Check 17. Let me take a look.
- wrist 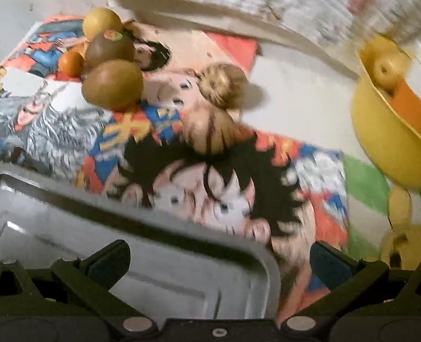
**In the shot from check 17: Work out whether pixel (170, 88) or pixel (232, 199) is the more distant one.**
Pixel (170, 88)

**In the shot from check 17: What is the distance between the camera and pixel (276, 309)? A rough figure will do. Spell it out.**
Nineteen centimetres

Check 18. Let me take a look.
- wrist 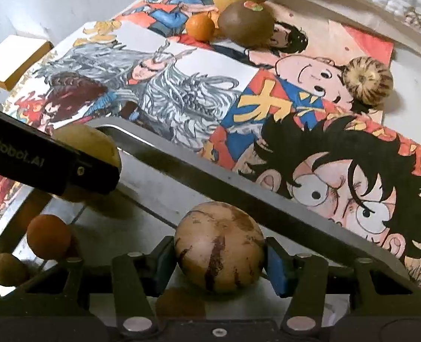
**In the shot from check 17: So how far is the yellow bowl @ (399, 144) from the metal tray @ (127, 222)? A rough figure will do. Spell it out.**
Twenty-seven centimetres

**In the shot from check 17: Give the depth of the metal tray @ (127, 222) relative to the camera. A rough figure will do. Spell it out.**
Twenty-two centimetres

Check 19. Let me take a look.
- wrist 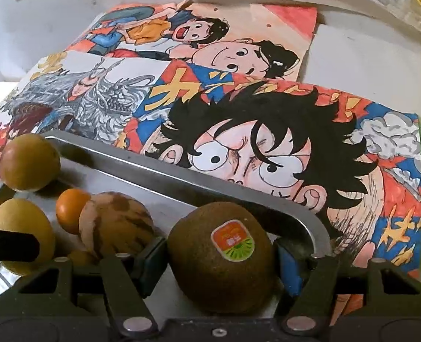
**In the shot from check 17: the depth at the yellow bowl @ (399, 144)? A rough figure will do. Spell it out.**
Twenty-three centimetres

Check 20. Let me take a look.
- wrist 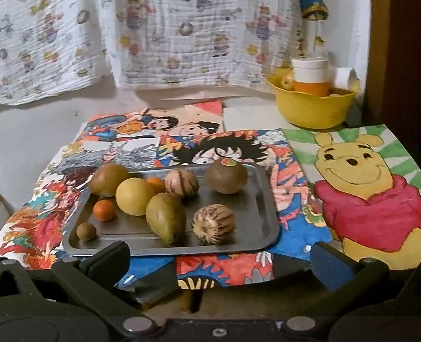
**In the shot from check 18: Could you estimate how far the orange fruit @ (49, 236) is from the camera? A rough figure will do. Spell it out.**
Seventeen centimetres

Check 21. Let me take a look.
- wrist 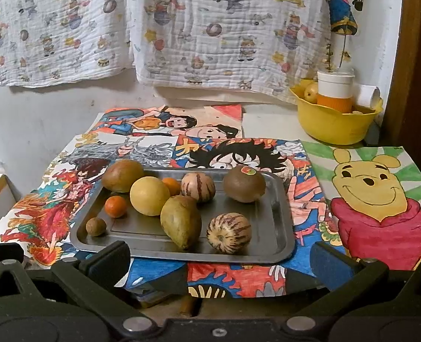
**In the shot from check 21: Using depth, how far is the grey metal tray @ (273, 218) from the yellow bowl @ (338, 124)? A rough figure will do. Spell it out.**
Twenty-six centimetres

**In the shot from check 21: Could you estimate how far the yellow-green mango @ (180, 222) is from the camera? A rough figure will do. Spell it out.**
Thirty-three centimetres

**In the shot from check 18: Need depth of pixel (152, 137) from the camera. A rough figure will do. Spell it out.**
Twenty-two centimetres

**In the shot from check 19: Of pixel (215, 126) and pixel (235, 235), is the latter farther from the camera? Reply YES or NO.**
NO

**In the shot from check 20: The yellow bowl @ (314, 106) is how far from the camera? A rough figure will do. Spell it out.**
Fifty-two centimetres

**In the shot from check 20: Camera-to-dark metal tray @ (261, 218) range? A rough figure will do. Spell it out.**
Thirty-eight centimetres

